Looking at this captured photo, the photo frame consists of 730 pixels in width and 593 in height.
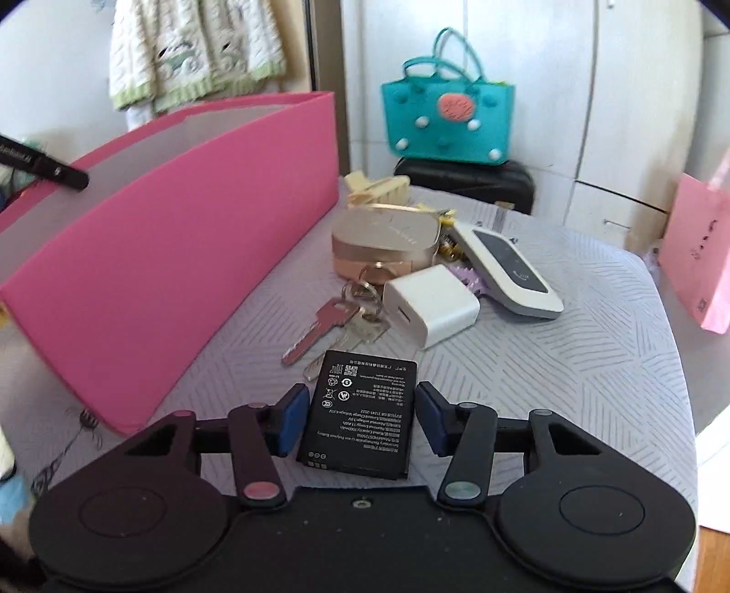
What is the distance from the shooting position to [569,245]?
268 mm

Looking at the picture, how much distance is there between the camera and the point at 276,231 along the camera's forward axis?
0.775 ft

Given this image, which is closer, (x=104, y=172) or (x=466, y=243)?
(x=466, y=243)

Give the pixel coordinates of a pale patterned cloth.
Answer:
(570, 365)

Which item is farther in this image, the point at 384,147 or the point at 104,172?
the point at 384,147

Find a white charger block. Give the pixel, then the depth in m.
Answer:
[434,305], 0.185 m

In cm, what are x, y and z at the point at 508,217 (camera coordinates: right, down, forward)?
(14.3, -9.6, 30.0)

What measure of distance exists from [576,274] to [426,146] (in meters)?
0.645

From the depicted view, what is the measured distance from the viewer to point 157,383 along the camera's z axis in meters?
0.158

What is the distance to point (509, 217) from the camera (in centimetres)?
29.8

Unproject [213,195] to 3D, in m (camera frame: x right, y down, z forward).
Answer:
(-0.080, -0.065, 0.164)

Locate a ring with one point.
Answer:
(349, 289)

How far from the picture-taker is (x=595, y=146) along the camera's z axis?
0.699 meters

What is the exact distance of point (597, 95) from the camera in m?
0.598

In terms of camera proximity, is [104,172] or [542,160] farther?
[542,160]

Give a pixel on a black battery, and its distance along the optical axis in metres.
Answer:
(360, 419), 0.124 metres

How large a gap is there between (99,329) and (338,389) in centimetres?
11.0

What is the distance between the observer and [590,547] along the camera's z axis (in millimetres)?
35

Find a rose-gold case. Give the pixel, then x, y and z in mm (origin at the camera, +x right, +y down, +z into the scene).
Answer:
(388,243), at (17, -46, 214)

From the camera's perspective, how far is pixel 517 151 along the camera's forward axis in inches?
32.32

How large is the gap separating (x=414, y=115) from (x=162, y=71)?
721 millimetres

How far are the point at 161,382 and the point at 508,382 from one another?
0.190 meters
